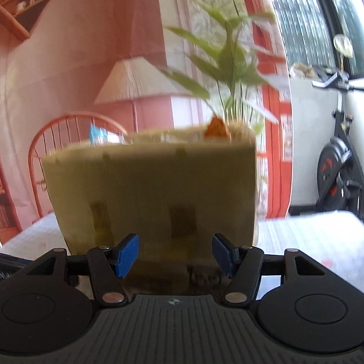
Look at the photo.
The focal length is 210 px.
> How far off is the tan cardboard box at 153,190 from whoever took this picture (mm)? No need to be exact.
Looks like 215 mm.
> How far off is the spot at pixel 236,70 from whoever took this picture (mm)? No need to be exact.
Looks like 531 mm.
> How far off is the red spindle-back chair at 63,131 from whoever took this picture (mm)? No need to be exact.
Looks like 552 mm.
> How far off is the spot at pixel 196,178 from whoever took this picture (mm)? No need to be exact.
Looks like 198 mm.
